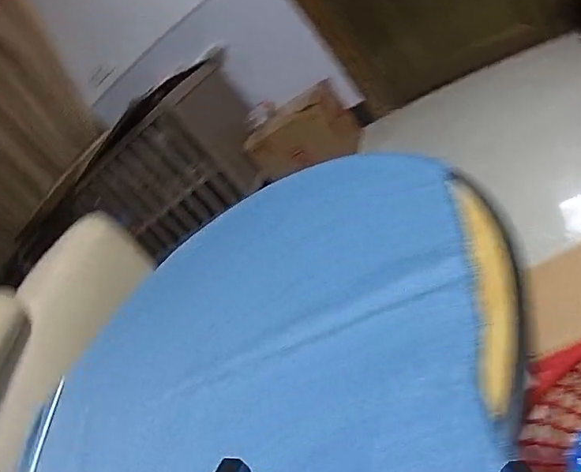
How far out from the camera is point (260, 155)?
2401 millimetres

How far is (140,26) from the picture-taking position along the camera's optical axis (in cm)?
257.2

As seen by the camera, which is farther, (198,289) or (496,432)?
(198,289)

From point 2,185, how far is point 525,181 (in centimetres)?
349.7

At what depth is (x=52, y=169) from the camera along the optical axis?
3.156m

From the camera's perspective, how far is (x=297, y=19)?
2425mm

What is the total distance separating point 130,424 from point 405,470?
40.0 cm

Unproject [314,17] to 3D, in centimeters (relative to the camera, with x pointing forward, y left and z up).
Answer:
(240.3, -8.5, 117.0)

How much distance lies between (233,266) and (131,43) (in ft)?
8.132

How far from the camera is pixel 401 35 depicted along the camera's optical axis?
95.05 inches

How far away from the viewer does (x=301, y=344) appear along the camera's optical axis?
424 mm

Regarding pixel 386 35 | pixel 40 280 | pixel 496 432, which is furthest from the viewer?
pixel 386 35

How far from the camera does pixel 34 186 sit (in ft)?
10.667

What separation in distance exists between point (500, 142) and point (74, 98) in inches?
98.56

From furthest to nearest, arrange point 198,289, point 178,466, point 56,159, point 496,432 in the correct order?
point 56,159 → point 198,289 → point 178,466 → point 496,432

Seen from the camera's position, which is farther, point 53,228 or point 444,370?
point 53,228

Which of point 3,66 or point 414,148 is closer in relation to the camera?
point 414,148

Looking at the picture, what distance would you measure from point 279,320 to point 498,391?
0.863 feet

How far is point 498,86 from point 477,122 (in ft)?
1.134

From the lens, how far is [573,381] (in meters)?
0.285

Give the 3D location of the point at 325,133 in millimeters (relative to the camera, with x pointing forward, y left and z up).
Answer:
(2308, -157, 496)

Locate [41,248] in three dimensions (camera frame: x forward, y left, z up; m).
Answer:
(2.752, 1.555, -0.003)

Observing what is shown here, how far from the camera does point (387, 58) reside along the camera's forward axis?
2.505 m
